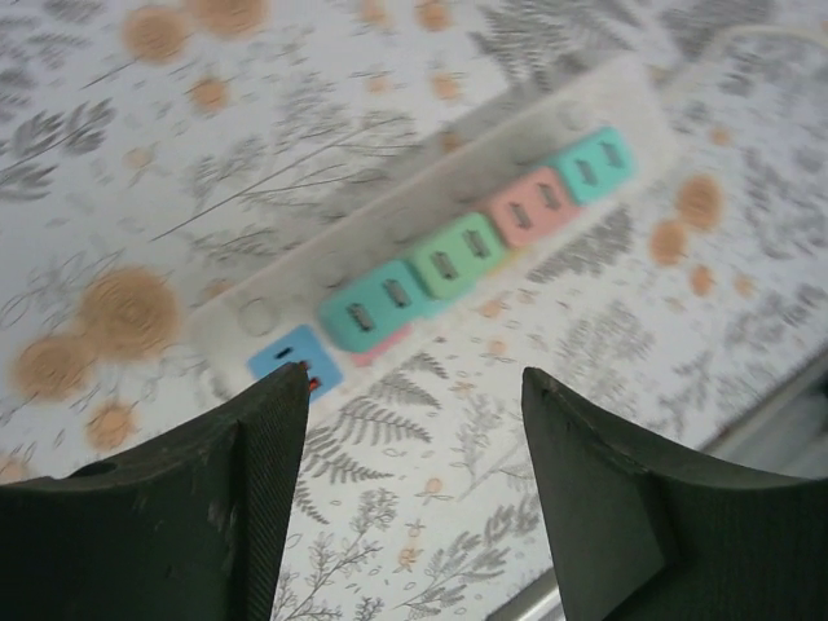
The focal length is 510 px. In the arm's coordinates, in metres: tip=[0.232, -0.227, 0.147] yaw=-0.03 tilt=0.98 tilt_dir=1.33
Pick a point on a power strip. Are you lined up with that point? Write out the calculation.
Power strip: at (268, 322)
Spot straight below the gripper: (351, 364)
Gap right in the image ≈ -0.040 m
Gap up in the image ≈ 0.020 m
Image right, in the arm's axes = (cos(yaw), sin(yaw)) = (cos(-0.03), sin(-0.03)) = (1.000, -0.030)
Image up, in the arm's axes = (-sin(yaw), cos(yaw)) = (0.030, 1.000)
Move = gap right · image right + gap up · image up = -0.040 · (1.000, -0.030) + 0.020 · (0.030, 1.000) = (-0.039, 0.021) m
Goal = tip + move = (0.232, -0.227) + (-0.039, 0.021) = (0.193, -0.206) m
Distance to move = √((-0.039)² + 0.021²) = 0.044 m
Lined up (within 0.02 m)? 0.044 ≥ 0.02, so no
